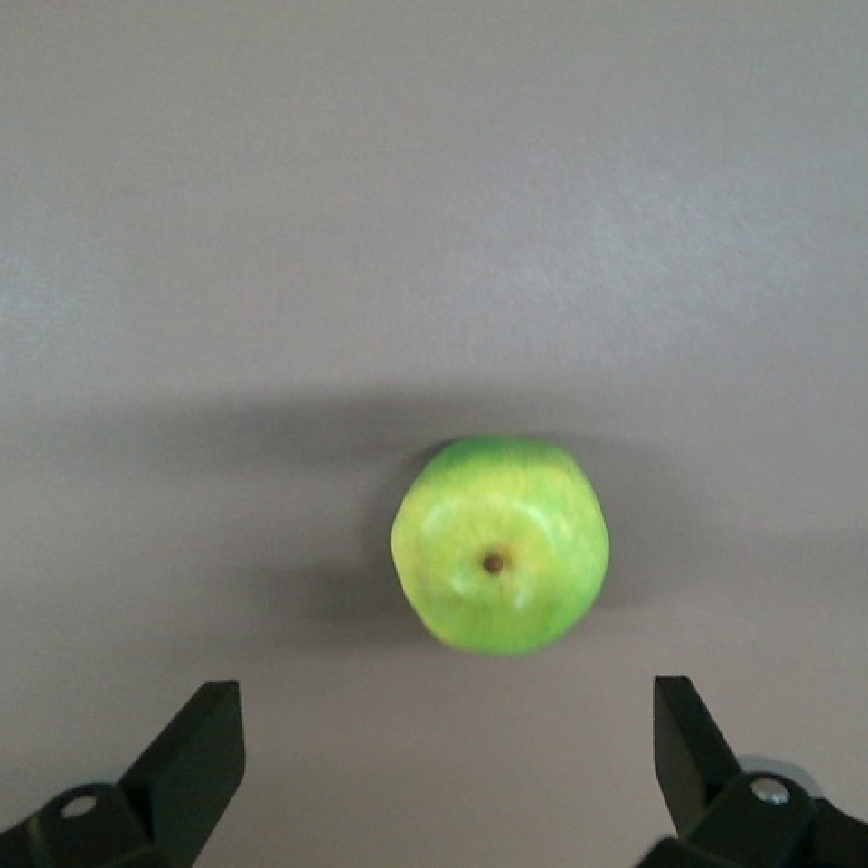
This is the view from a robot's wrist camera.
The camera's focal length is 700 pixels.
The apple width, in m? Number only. 0.075
